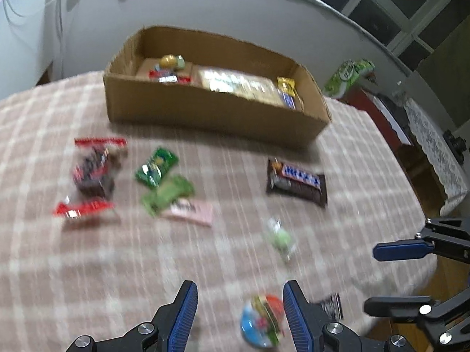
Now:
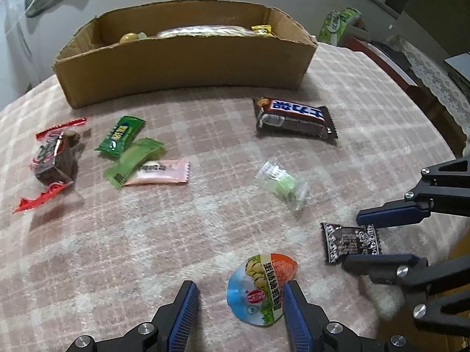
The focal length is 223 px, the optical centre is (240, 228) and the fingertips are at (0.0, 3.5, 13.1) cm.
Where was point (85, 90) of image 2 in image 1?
[127, 110]
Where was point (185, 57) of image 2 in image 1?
[223, 110]
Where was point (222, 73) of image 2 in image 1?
[248, 128]
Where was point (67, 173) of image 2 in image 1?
[107, 190]
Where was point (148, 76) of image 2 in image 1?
[187, 115]
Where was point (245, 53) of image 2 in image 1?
[273, 118]
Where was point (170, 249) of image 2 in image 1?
[192, 274]
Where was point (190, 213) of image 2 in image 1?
[210, 248]
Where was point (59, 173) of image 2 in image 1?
[103, 190]
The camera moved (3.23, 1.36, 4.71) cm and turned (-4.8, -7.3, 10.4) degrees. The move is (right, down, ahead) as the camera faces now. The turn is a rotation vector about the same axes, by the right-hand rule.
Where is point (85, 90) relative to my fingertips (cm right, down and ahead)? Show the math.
Same point in image 1: (127, 110)
Lens distortion: too large to triangulate
Estimated depth ≈ 13.8 cm
Right of the camera ≈ -14.4 cm
Down from the camera ≈ -12.9 cm
Offset = (right, down, depth) - fingertips = (-14.4, -12.9, 13.8) - (0.0, 3.5, 13.1) = (-14.4, -16.4, 0.7) cm
If I closed now, would that point be between the fingertips? no
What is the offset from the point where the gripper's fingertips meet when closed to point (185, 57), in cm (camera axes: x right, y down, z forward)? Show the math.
Same point in image 1: (223, 110)
Lens distortion: too large to triangulate
Estimated depth ≈ 14.3 cm
Right of the camera ≈ -4.7 cm
Down from the camera ≈ -14.6 cm
Offset = (right, down, depth) - fingertips = (-4.7, -14.6, 14.3) - (0.0, 3.5, 13.1) = (-4.7, -18.1, 1.2) cm
If I closed now, would that point be between the fingertips? no
